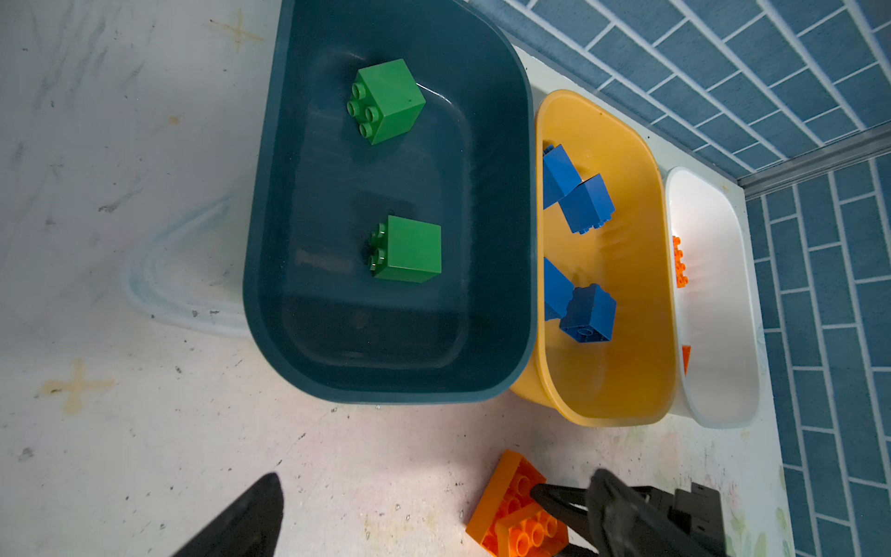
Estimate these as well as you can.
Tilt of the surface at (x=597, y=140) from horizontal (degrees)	83°
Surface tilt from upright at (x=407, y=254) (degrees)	89°
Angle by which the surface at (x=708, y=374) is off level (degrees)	64°
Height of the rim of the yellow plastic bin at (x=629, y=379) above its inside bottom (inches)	2.5 inches
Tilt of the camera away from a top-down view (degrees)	32°
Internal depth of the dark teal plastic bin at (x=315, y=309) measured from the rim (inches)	2.5 inches
